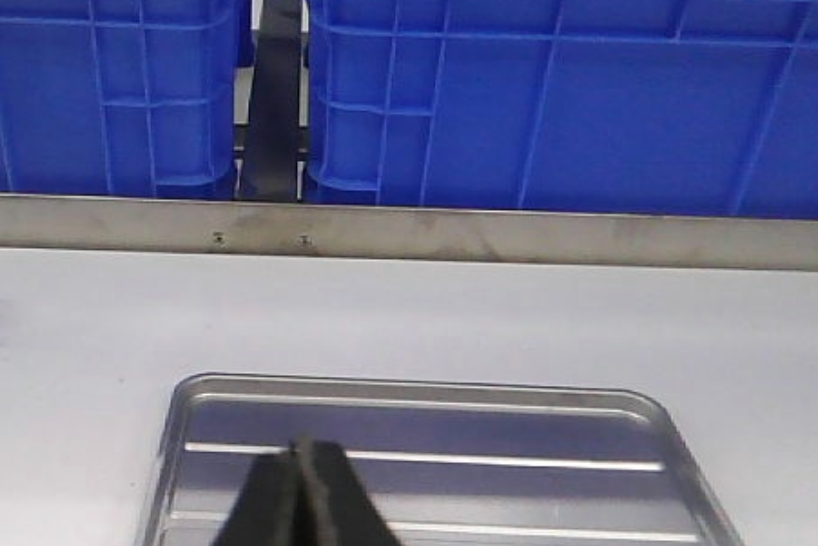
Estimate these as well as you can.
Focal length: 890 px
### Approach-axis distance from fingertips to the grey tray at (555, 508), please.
221mm

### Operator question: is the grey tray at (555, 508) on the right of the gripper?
yes

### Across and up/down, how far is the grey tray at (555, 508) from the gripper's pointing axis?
right 110mm / down 155mm

